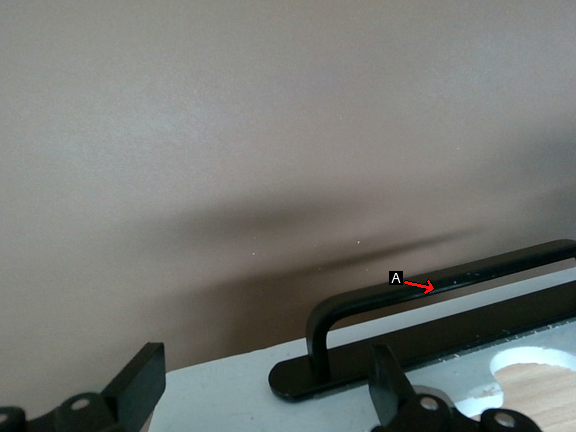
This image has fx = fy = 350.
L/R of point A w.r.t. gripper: right
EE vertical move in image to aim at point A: up
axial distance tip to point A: 0.8 inches
